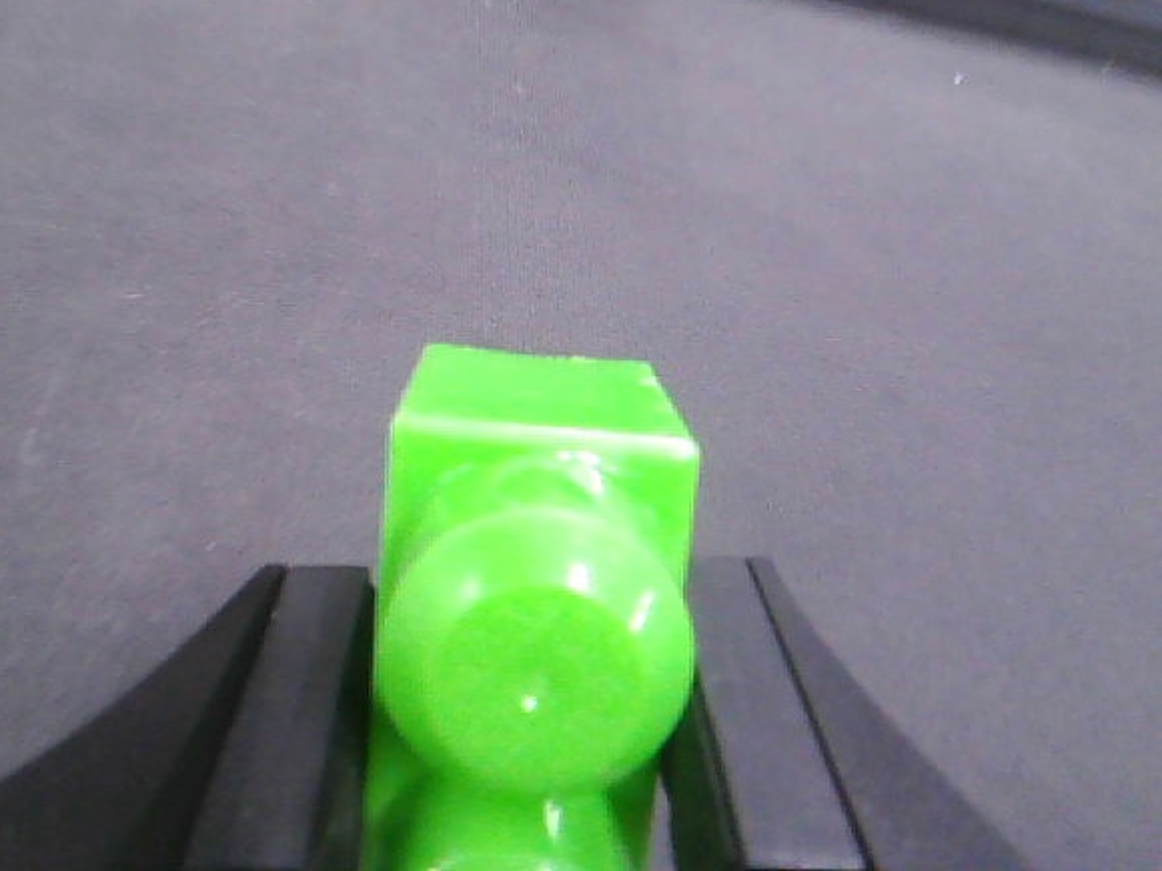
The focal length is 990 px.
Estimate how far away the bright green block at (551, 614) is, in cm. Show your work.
True size ≈ 2.9 cm
Edge pixels: (379, 607), (687, 620)
Apparent size = sqrt((687 - 379)^2 + (620 - 607)^2) = 308 px
Depth = focal length * true size / apparent size = 990 * 2.9 / 308 = 9.3 cm
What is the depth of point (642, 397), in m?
0.115
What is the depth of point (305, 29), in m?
0.638
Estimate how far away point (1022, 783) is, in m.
0.363
